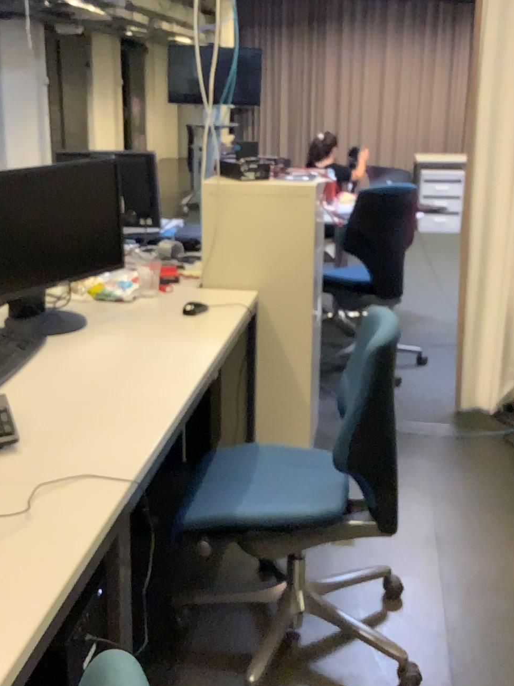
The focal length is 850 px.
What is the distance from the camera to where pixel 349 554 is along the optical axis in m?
2.67

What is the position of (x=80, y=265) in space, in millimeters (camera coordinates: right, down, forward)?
(-549, -242, 2628)

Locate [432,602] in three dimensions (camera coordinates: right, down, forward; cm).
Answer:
(51, 75, 251)

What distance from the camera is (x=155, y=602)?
7.57 feet

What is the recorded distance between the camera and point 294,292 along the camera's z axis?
10.1 ft

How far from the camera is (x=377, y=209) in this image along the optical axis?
414 cm

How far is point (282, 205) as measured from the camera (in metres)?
2.98

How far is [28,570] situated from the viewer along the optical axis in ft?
4.28

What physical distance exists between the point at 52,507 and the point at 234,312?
4.33 feet

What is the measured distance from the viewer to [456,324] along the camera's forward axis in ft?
12.9

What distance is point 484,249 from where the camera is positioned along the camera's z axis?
12.3ft

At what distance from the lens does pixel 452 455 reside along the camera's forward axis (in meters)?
3.52

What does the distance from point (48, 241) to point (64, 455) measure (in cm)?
98

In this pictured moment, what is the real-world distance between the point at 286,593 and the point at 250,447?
436 millimetres

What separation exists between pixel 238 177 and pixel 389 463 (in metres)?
1.39

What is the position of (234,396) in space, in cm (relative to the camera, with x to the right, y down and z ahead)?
(-8, 19, 314)
